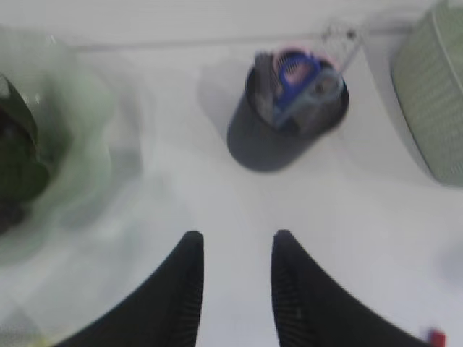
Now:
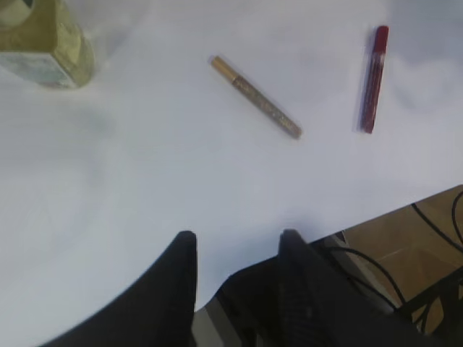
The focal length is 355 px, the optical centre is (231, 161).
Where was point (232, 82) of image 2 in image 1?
out of view
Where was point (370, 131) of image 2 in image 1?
out of view
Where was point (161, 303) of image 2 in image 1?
on the gripper
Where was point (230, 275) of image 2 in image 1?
out of view
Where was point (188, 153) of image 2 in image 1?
out of view
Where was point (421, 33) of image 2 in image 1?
out of view
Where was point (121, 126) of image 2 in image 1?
out of view
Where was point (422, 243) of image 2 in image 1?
out of view
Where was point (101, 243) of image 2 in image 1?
out of view
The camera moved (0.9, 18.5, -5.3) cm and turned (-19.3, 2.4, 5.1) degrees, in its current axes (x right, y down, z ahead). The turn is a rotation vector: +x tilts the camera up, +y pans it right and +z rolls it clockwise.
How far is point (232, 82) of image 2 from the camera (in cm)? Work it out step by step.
Match in image 1: out of view, so can't triangulate
Depth by eye ≈ 38.3 cm
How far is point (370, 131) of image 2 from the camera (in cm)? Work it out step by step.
Match in image 1: out of view, so can't triangulate
Depth by eye ≈ 42.3 cm
